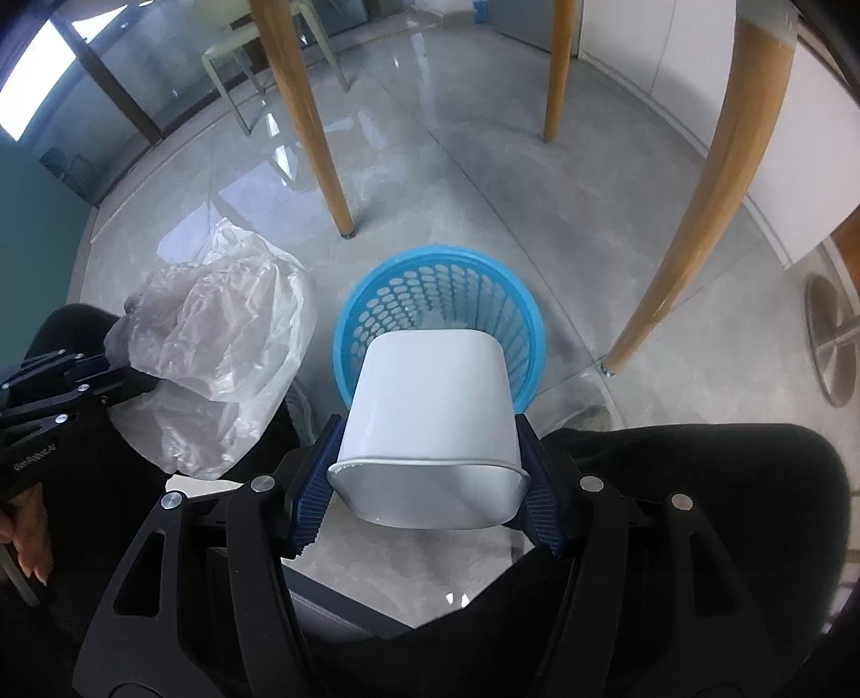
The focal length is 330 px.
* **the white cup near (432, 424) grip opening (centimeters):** 5
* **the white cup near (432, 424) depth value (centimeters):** 9
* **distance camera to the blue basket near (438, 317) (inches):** 23
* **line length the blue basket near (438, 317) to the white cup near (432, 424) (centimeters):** 50
